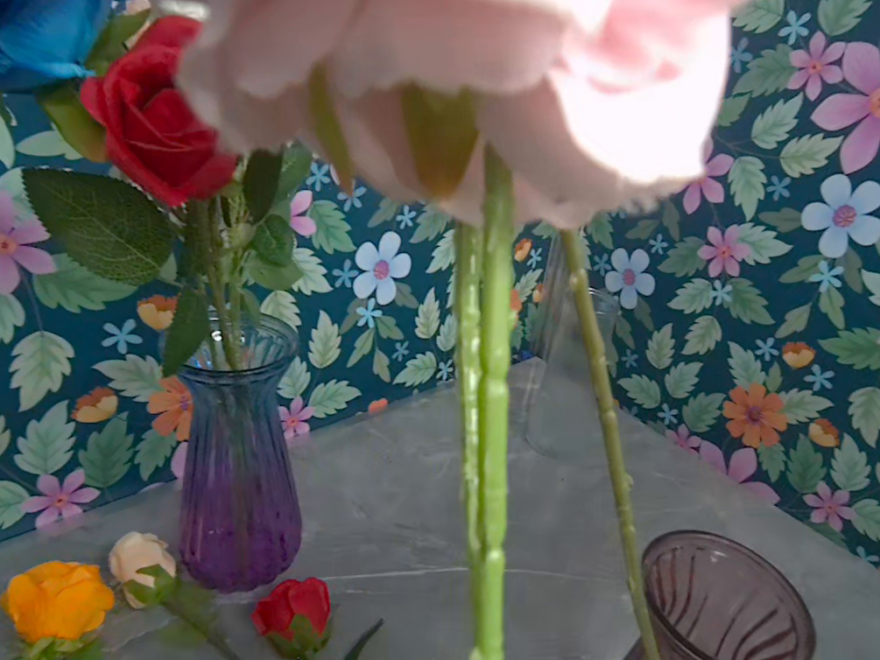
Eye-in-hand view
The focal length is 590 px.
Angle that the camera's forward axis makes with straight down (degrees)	65°
